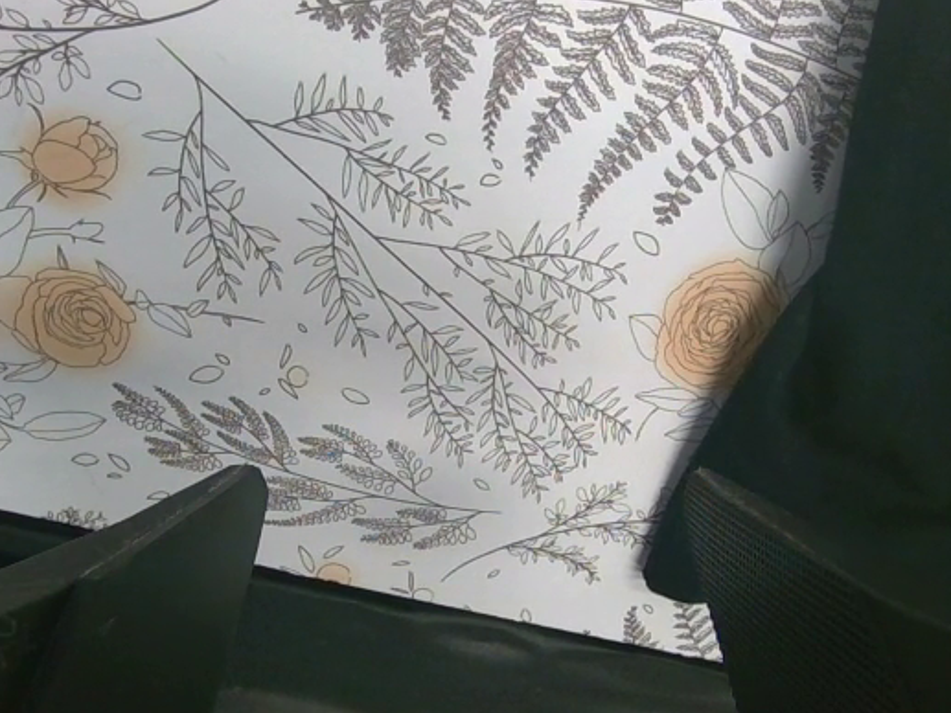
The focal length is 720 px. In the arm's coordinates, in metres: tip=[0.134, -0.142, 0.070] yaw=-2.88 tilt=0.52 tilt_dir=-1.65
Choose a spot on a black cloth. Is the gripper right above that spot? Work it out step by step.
Black cloth: pixel (904, 410)
Where the gripper would land: (431, 387)
Gap right in the picture ≈ 0.141 m
Gap up in the picture ≈ -0.011 m
Picture right, in the arm's axes = (cos(yaw), sin(yaw)) = (cos(-2.88), sin(-2.88)) = (-0.966, -0.259)
Picture up, in the arm's axes = (-sin(yaw), cos(yaw)) = (0.259, -0.966)
Move = gap right × picture right + gap up × picture up = 0.141 × (-0.966, -0.259) + (-0.011) × (0.259, -0.966) = (-0.139, -0.026) m
New position = tip + move = (0.134, -0.142) + (-0.139, -0.026) = (-0.005, -0.168) m
Distance to move = √((-0.139)² + (-0.026)²) = 0.141 m
Lined up (within 0.02 m)? 0.141 ≥ 0.02, so no
